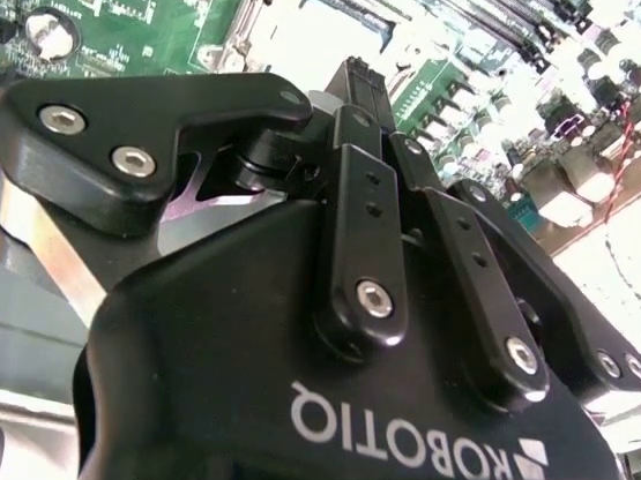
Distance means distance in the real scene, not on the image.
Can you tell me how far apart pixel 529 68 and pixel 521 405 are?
19.6cm

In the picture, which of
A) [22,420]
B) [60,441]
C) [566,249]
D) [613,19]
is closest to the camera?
[22,420]

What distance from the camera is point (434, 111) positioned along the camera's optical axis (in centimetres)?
23.3

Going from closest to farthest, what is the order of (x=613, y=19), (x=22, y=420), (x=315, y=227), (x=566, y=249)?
(x=315, y=227) → (x=22, y=420) → (x=613, y=19) → (x=566, y=249)

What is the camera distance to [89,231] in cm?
7.1

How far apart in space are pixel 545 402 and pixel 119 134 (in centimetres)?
8.1

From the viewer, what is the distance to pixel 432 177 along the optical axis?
0.11m

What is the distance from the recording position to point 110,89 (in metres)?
0.08

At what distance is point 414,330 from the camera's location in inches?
2.83

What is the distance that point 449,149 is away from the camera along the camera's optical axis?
25.1cm

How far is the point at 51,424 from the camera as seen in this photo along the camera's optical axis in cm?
15.0

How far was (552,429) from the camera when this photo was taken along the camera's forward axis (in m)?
0.07

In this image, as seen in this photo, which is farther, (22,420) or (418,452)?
(22,420)

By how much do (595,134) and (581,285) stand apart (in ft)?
0.26

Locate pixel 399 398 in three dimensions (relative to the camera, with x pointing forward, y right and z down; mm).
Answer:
(61, 10, 21)

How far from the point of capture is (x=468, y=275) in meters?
0.08

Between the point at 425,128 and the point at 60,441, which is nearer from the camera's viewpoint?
the point at 425,128

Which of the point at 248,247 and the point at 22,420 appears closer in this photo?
the point at 248,247

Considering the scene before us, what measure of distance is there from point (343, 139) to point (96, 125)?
0.165 ft

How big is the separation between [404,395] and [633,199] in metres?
0.23

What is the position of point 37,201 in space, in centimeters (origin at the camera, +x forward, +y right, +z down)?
(7.0, -4.4, -0.6)

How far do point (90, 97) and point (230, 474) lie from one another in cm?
6.4

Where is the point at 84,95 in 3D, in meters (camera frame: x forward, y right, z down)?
(0.075, -0.040, -0.024)
